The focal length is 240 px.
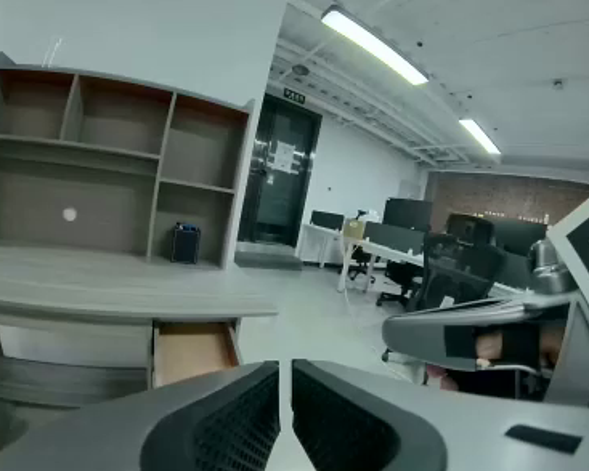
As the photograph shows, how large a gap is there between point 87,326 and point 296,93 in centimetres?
351.6

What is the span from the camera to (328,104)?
3603mm

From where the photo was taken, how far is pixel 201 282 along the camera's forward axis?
2.135ft

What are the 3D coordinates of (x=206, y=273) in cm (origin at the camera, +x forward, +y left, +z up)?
(74.2, 28.3, -12.0)

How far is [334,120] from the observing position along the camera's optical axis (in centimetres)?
409.8

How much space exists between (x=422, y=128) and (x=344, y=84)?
1.78m

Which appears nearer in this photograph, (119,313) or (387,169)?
(119,313)

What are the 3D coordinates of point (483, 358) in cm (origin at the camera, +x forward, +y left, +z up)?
(10.2, -10.2, -6.4)

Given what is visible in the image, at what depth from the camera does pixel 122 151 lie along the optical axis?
592 mm

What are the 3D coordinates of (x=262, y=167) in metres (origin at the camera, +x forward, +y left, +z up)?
(3.804, 0.509, 1.100)

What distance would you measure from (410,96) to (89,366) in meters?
4.18

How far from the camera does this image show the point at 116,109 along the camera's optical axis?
64.9 cm

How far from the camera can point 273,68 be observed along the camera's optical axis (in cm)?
292.6

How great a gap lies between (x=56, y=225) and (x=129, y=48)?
66.0cm

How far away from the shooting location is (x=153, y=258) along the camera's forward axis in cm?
75.4

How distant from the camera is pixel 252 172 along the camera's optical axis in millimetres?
3752

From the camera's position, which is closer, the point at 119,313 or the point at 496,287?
the point at 119,313

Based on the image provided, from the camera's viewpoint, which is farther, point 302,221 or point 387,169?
point 387,169

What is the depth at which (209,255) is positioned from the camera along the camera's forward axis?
2.974 feet

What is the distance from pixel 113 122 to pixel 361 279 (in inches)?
150.07

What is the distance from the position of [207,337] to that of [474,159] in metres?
5.91

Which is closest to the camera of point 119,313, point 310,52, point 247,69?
point 119,313

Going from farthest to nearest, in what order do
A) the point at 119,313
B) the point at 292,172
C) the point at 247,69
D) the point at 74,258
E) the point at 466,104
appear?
the point at 292,172 → the point at 466,104 → the point at 247,69 → the point at 74,258 → the point at 119,313
